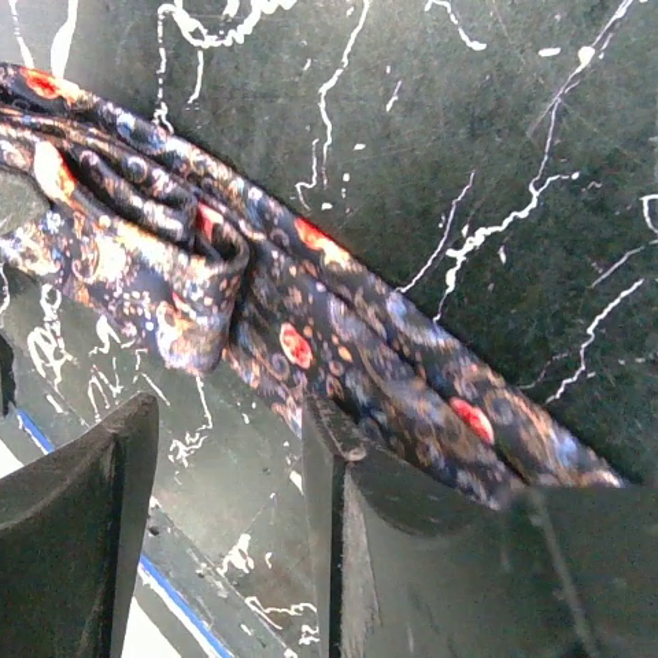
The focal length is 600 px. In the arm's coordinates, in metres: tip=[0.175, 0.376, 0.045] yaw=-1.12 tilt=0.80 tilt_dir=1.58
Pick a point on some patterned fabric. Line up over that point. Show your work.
Patterned fabric: at (165, 243)
Going straight down, the gripper lands at: (279, 370)
Offset right in the picture ≈ -0.025 m
Offset up in the picture ≈ 0.035 m
Picture right, in the arm's axes = (cos(yaw), sin(yaw)) = (cos(-1.12), sin(-1.12)) = (0.436, -0.900)
Picture up, in the arm's axes = (-sin(yaw), cos(yaw)) = (0.900, 0.436)
Move = offset right × picture right + offset up × picture up = -0.025 × (0.436, -0.900) + 0.035 × (0.900, 0.436) = (0.021, 0.038) m
New position = tip + move = (0.175, 0.376) + (0.021, 0.038) = (0.196, 0.414) m
Length of the move = √(0.021² + 0.038²) = 0.043 m
Lined up already (within 0.02 m)? 0.043 ≥ 0.02, so no
